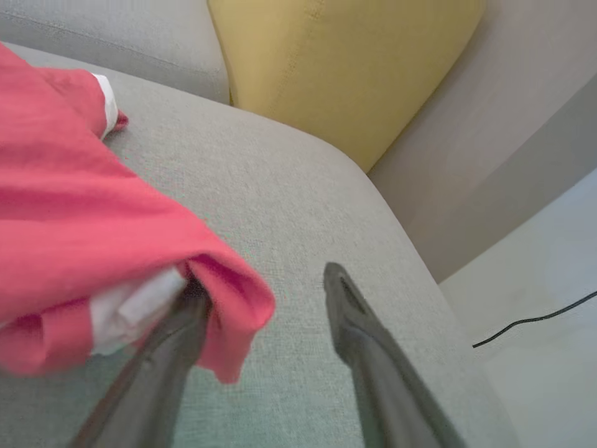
is the spot at (185, 177) behind the spot at (351, 324) depth-wise
True or false? true
how much behind the spot at (376, 215) is the spot at (571, 119)
Reply in plain English. 10.6 cm behind.
For this image, determine the depth of the spot at (220, 111). Reply in plain English. 36.6 cm or so.
Work out how far the spot at (111, 126) is from the camera's viewpoint. Reply in plain English. About 22.3 cm from the camera.
Report the point-to-point distance between the spot at (505, 311) and the spot at (351, 324). Reply in plain English. Looks like 77.9 cm.
how far away is the spot at (505, 311) from the camera in this shot
Reply in plain English. Approximately 70.3 cm.
How far off is the spot at (220, 111) from the spot at (571, 119)? Reply in plain English. Straight line: 50.7 cm.
What is the true 3D distance from the spot at (111, 126) to the spot at (185, 177)? Reply in plain English. Just about 6.5 cm.
